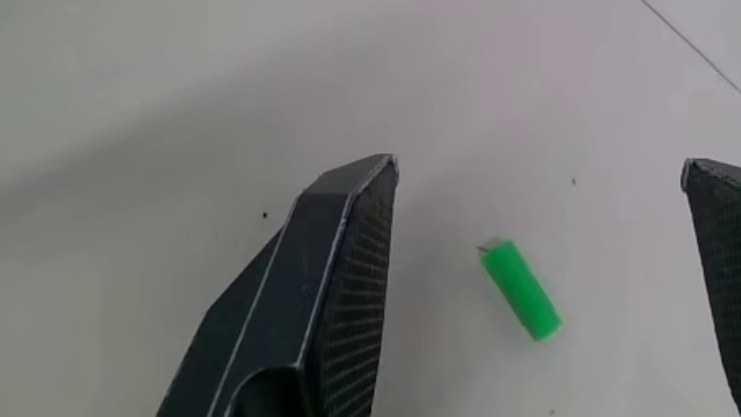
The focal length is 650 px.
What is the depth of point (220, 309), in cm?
6.5
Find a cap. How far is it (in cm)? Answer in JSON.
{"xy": [520, 293], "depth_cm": 21.5}
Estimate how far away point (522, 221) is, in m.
0.234
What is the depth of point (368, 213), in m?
0.081
